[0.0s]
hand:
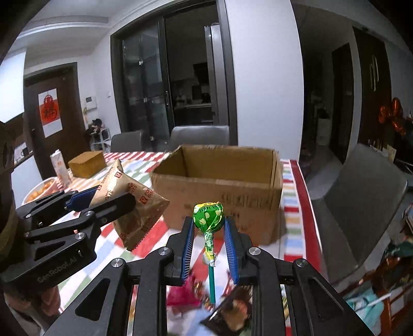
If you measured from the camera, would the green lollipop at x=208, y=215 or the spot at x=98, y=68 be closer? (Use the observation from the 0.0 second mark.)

the green lollipop at x=208, y=215

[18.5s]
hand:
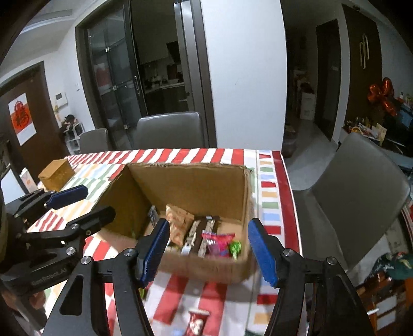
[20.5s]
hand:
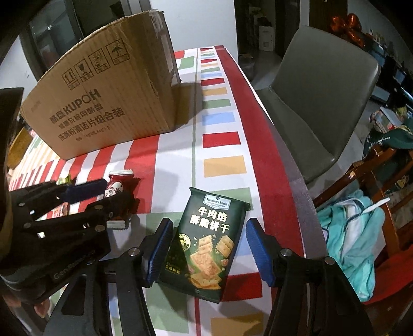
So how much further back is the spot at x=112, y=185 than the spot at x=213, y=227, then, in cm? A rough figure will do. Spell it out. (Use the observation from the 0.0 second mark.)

two centimetres

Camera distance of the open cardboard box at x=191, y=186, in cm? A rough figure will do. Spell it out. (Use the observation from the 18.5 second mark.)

twenty-eight centimetres

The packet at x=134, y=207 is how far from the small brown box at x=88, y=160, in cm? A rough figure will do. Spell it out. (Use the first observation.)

seventy-four centimetres

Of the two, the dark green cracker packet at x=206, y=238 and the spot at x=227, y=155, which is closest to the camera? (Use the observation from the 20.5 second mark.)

the dark green cracker packet at x=206, y=238

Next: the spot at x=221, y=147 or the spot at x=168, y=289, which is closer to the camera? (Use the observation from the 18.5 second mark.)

the spot at x=168, y=289

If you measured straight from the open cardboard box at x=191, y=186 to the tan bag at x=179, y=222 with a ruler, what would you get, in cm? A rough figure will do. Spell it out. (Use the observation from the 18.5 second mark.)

eight centimetres

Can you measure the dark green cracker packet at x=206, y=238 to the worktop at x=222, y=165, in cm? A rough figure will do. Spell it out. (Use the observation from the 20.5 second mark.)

seven centimetres

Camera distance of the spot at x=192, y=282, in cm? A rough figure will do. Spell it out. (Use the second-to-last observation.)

twenty-four centimetres

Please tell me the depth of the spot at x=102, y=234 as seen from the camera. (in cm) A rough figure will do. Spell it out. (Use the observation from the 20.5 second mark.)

seven centimetres

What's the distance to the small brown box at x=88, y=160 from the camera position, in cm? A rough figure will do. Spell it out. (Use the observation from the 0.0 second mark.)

sixty-three centimetres

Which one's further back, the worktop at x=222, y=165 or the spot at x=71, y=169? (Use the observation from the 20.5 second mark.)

the spot at x=71, y=169

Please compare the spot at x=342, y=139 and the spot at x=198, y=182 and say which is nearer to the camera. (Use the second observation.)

the spot at x=198, y=182

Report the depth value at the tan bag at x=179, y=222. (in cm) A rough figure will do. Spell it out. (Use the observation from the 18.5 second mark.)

thirty centimetres

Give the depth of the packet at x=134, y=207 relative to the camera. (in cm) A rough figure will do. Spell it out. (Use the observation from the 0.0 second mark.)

thirteen centimetres

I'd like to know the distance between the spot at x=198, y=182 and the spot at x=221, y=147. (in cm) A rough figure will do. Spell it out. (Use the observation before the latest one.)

one hundred twenty-one centimetres

